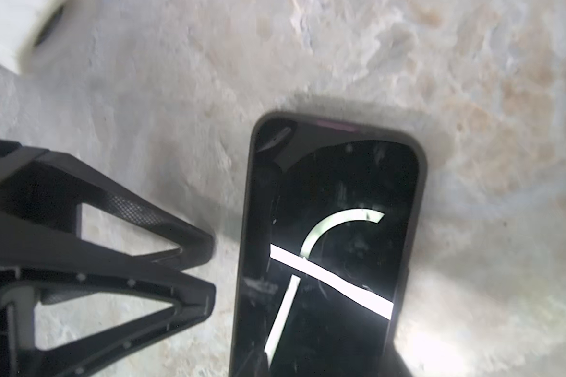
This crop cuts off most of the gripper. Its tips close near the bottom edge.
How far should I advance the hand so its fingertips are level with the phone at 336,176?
5.7cm
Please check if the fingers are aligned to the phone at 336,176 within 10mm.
No
